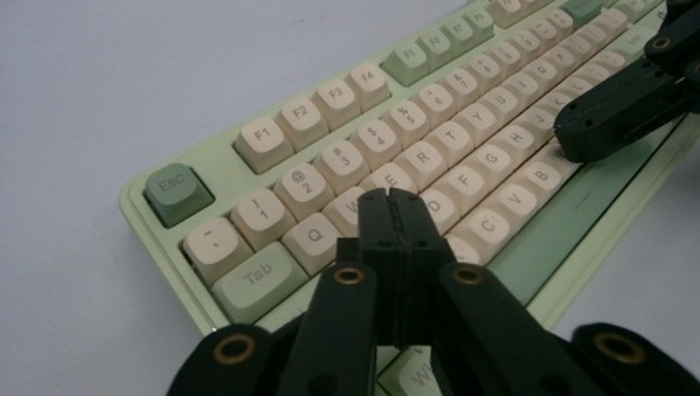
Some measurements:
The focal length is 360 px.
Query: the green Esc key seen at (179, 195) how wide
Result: Something like 19mm.
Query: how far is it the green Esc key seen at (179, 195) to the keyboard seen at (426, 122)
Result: Looks like 105mm.
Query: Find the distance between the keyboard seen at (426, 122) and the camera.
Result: 159mm or so.
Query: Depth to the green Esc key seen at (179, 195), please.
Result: 125mm.
